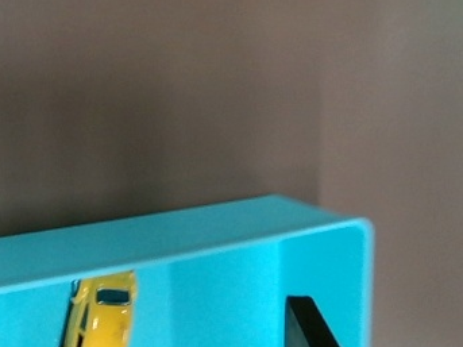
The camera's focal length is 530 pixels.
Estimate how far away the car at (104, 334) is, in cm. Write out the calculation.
True size ≈ 4.2 cm
Opposite edges: (66, 325), (129, 340)
Apparent size = √((129 − 66)² + (340 − 325)²) = 65 px
Depth = focal length × true size / apparent size = 530 × 4.2 / 65 = 34.2 cm
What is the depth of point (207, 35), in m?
0.404
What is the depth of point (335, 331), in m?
0.420
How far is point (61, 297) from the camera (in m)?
0.381
